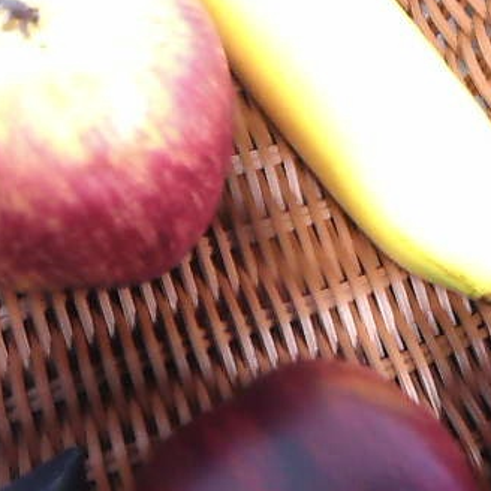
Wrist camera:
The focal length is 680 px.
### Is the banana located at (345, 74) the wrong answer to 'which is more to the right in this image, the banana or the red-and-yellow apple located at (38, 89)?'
no

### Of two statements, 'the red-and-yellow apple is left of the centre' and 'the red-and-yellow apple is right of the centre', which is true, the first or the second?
the first

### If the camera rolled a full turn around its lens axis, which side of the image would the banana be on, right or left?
right

